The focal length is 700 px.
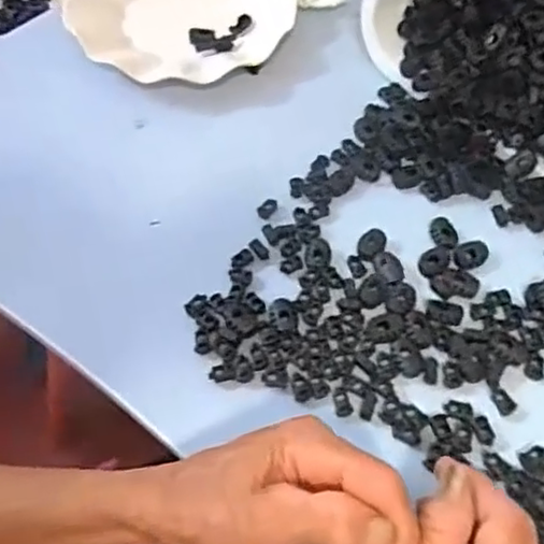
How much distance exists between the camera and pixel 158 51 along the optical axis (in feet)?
1.83

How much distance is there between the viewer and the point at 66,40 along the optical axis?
1.790 ft

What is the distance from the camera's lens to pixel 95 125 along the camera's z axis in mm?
575

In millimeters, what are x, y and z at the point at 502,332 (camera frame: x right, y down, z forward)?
(139, 35, 427)

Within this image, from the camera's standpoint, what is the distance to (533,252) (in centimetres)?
46.0

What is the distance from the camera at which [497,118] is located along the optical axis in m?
0.49

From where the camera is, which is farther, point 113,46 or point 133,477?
point 113,46

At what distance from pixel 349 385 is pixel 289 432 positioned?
0.08 m

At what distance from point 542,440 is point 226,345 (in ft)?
0.60

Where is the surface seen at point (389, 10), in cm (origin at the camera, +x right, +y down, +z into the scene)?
(9.3, -20.6, 52.6)

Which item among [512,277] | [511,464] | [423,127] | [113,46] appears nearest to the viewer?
[511,464]

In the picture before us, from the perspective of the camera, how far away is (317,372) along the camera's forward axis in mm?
420

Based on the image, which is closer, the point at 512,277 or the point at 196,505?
the point at 196,505

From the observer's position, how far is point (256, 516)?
0.31 metres

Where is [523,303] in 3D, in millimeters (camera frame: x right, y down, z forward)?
(156, 19, 438)

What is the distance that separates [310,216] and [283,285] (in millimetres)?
60

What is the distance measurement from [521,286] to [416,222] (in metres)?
0.08

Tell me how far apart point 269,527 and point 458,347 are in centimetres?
17.0

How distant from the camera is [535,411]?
1.323 feet

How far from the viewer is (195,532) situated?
0.33 m

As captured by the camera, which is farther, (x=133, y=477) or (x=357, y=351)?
(x=357, y=351)

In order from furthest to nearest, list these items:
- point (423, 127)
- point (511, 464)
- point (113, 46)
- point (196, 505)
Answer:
point (113, 46) > point (423, 127) > point (511, 464) > point (196, 505)

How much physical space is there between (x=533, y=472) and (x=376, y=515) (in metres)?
0.12
